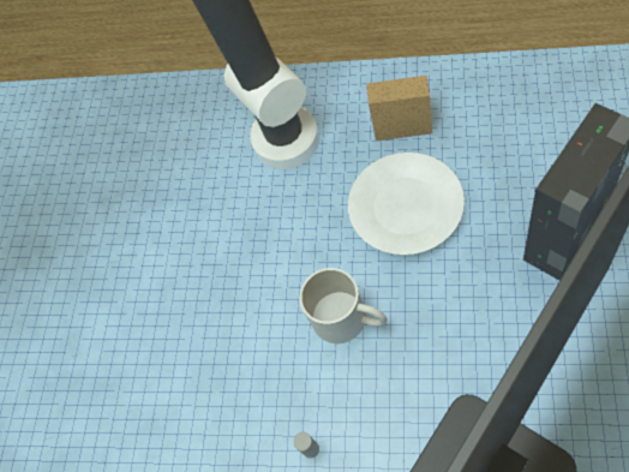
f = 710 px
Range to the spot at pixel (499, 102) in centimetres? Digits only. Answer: 110.5
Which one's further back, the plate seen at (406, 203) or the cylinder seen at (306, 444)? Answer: plate
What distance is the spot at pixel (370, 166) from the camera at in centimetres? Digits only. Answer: 107.8
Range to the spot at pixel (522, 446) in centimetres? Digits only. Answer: 86.9
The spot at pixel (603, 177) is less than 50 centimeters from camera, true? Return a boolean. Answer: False
